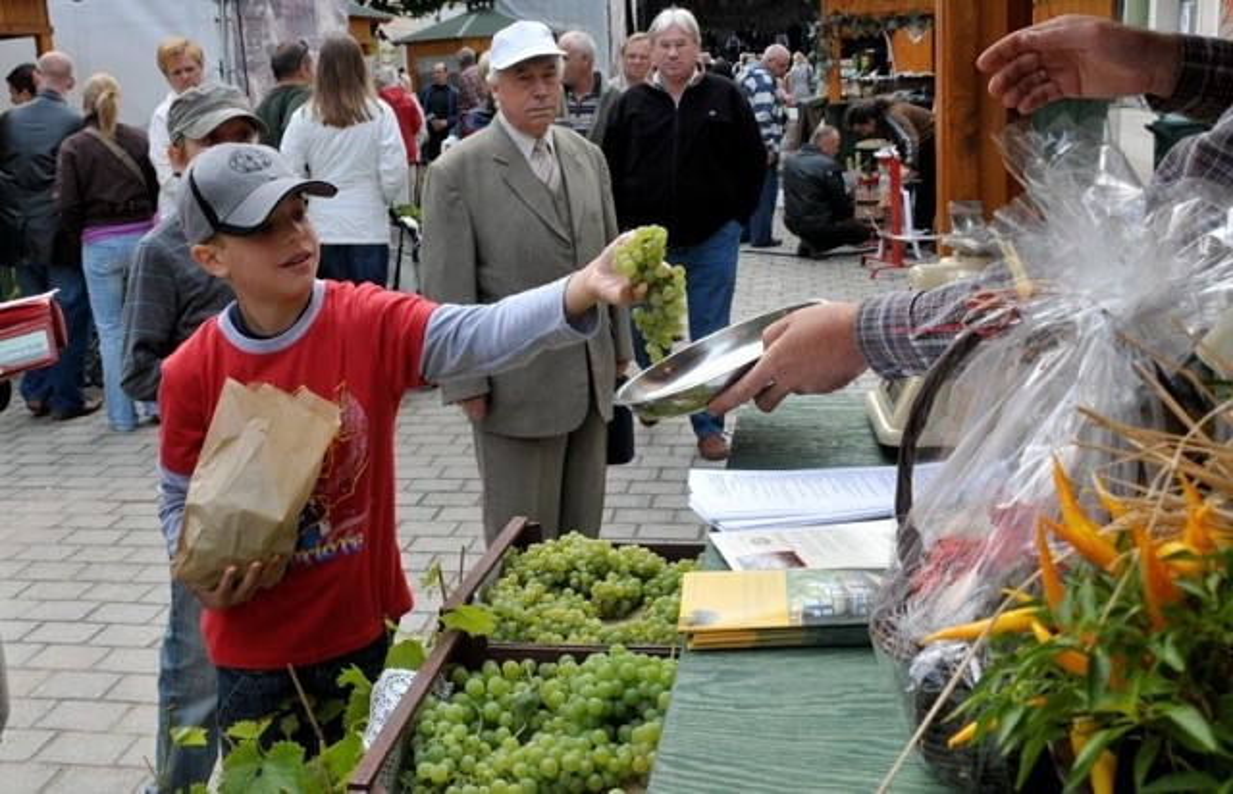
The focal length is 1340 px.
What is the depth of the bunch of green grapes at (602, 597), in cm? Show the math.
Opposite edges: (478, 597), (678, 614)
Physical size ≈ 36.8 cm
Apparent size = √((678 − 478)² + (614 − 597)²) = 201 px
Depth = focal length × physical size / apparent size = 1340 × 36.8 / 201 = 245.3 cm
